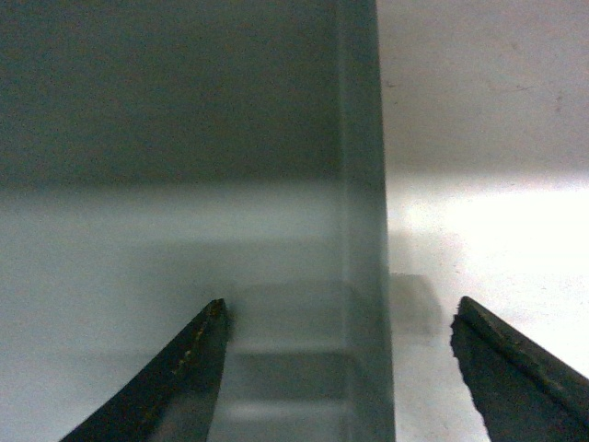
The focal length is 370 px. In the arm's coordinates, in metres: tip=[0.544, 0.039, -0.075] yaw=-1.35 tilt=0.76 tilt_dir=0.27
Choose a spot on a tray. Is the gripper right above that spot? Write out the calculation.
Tray: at (167, 138)
Spot straight below the gripper: (333, 310)
Gap right in the picture: about -0.050 m
Gap up in the picture: about 0.051 m
Picture right, in the arm's axes = (cos(yaw), sin(yaw)) = (cos(-1.35), sin(-1.35)) = (0.219, -0.976)
Picture up, in the arm's axes = (-sin(yaw), cos(yaw)) = (0.976, 0.219)
Move = gap right * picture right + gap up * picture up = -0.050 * (0.219, -0.976) + 0.051 * (0.976, 0.219) = (0.039, 0.060) m
Goal = tip + move = (0.544, 0.039) + (0.039, 0.060) = (0.583, 0.099) m
Distance to move = sqrt(0.039^2 + 0.060^2) = 0.072 m
Lined up (within 0.02 m)? 0.072 >= 0.02, so no
